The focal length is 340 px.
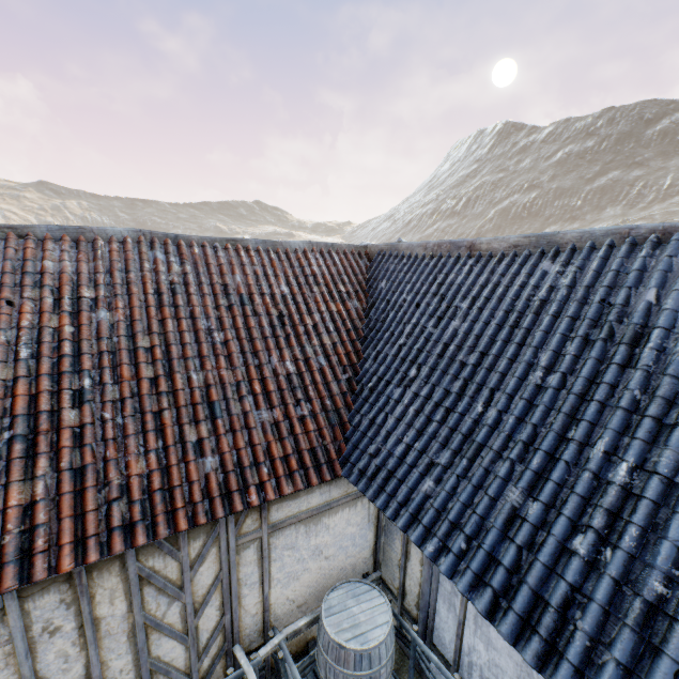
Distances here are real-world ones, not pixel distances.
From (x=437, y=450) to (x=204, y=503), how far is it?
259 cm

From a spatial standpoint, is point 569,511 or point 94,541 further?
point 94,541

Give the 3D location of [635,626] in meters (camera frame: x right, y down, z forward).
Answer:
(1.86, 1.80, 2.15)

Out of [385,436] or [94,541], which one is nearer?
[94,541]

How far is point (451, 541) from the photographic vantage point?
3174mm

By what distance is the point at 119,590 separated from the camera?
343cm

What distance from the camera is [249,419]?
4344mm

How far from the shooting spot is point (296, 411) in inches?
186

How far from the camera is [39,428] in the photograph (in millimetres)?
3460

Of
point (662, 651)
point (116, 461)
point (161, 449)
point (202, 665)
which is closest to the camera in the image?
point (662, 651)

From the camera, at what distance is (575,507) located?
2692mm

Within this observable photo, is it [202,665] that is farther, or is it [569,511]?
[202,665]

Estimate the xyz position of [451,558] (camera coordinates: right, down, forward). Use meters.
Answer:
(1.00, 1.95, 3.04)

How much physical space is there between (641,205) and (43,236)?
8709cm

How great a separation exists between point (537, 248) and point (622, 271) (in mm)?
1088

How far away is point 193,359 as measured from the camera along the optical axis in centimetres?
452

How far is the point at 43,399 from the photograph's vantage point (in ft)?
11.8

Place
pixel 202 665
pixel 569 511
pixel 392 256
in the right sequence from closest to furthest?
1. pixel 569 511
2. pixel 202 665
3. pixel 392 256

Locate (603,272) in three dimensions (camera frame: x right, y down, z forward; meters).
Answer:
(2.81, -0.72, 3.65)

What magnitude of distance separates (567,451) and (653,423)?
64cm

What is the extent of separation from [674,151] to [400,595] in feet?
324

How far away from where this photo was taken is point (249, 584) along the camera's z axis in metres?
4.24

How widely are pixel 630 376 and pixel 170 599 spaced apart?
5089 millimetres
